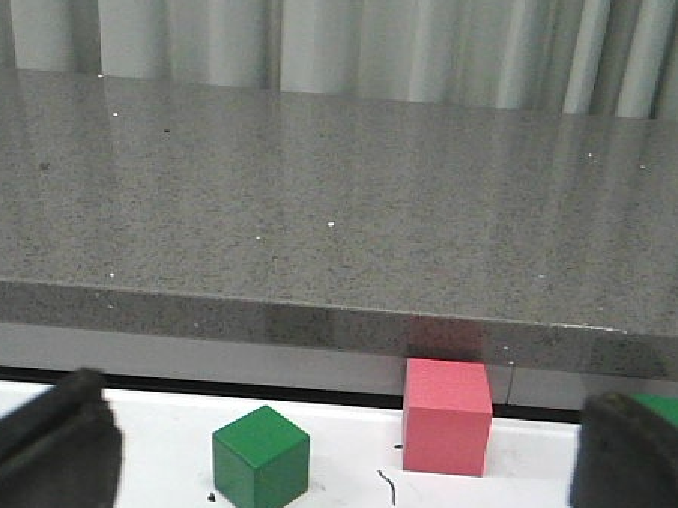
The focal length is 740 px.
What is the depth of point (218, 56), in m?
1.10
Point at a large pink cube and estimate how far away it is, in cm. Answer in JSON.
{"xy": [447, 403], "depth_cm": 52.1}
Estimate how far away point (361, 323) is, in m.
0.57
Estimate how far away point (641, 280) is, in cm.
63.3
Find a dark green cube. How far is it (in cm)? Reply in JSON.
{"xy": [260, 451], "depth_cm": 48.2}
